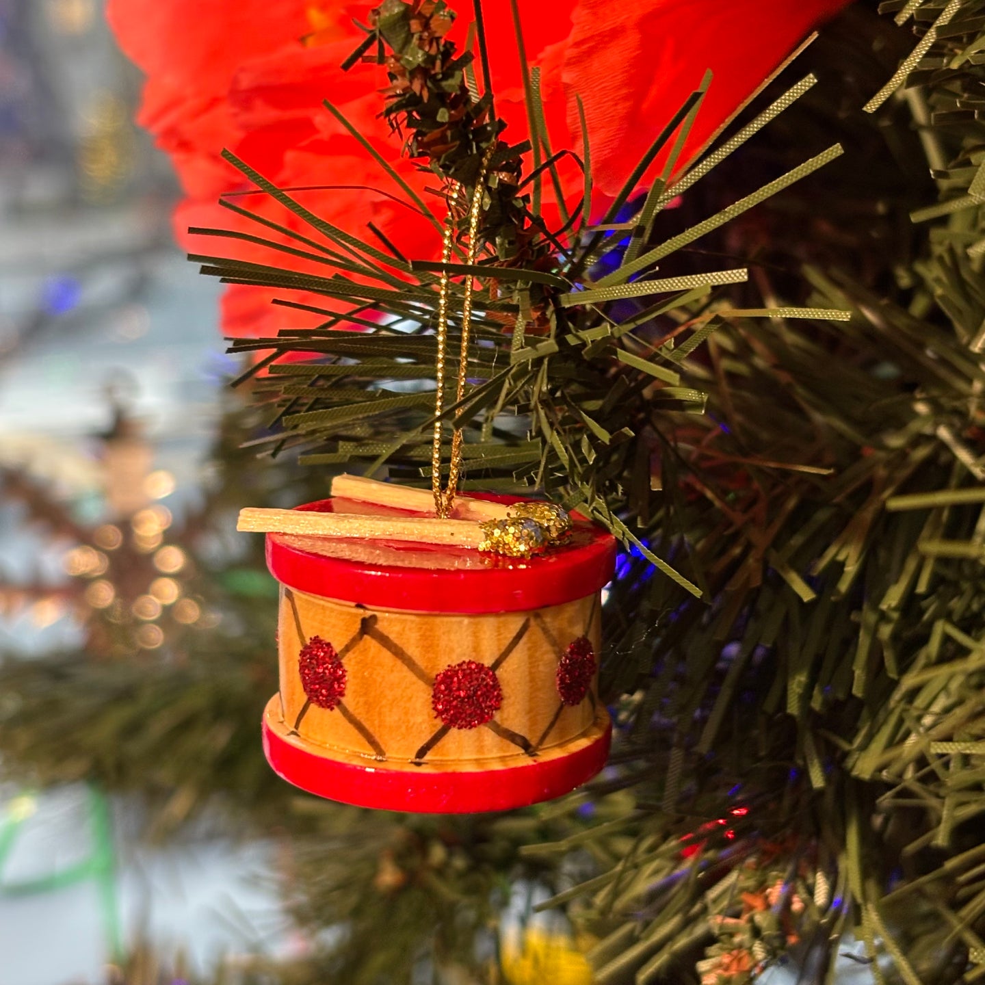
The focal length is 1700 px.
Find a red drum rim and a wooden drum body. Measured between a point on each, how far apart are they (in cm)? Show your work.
Red drum rim: pixel (450, 582), depth ≈ 20.2 cm
Wooden drum body: pixel (438, 671), depth ≈ 20.7 cm
Difference in the image plane ≈ 1.1 cm
Depth difference = 20.7 − 20.2 = 0.5 cm
Distance = √(difference in the image plane² + depth difference²) = √(1.1² + 0.5²) = 1.2 cm
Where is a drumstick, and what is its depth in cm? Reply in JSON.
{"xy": [362, 526], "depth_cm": 21.5}
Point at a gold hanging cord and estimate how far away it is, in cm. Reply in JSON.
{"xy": [443, 338], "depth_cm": 21.2}
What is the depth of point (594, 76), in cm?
19.5
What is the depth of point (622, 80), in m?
0.196
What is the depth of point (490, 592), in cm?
20.2
